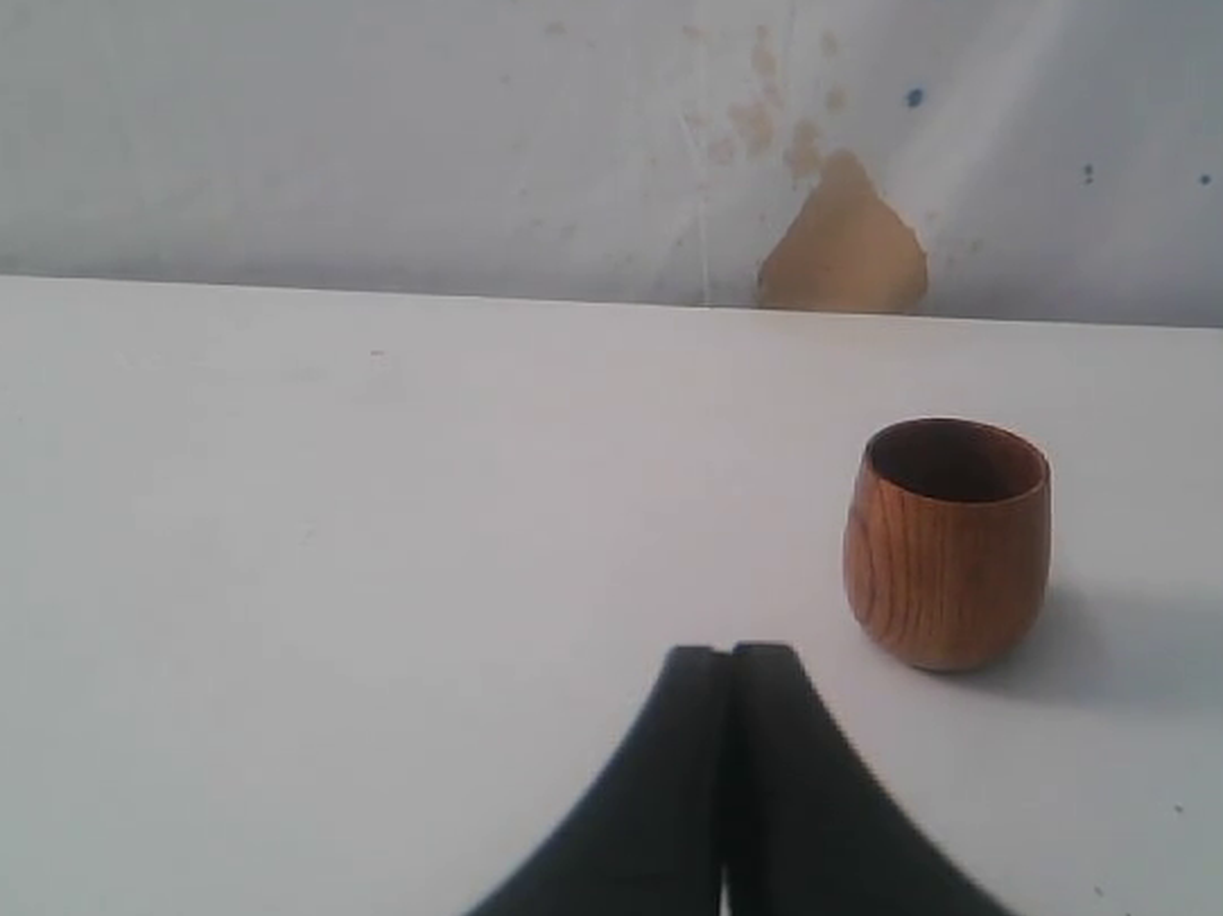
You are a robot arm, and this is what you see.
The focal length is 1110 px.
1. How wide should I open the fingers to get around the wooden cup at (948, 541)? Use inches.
I'd estimate 2.9in.
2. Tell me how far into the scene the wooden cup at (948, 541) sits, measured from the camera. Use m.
It's 0.381m away.
